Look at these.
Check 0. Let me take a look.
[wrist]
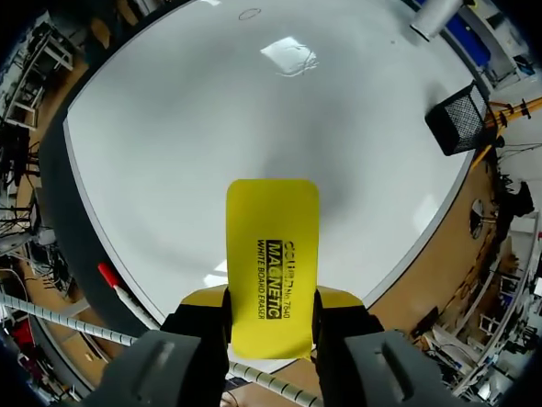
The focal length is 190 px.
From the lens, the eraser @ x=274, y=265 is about 8.9 cm away.
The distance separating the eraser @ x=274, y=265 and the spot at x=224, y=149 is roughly 14.5 cm.
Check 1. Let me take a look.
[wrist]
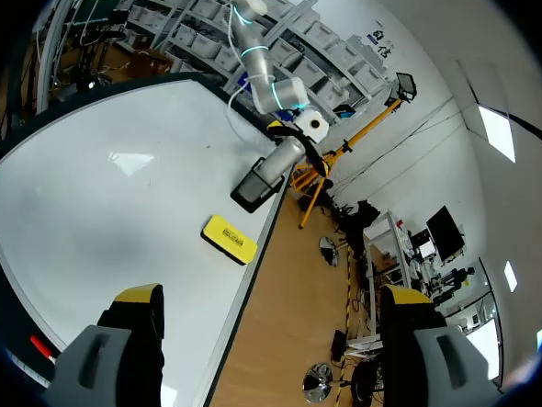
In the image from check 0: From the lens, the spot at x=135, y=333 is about 19.1 cm away.
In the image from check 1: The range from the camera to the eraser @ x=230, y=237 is 35.8 cm.
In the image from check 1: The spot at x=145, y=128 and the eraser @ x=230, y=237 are 34.6 cm apart.
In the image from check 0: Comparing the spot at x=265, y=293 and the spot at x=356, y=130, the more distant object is the spot at x=356, y=130.
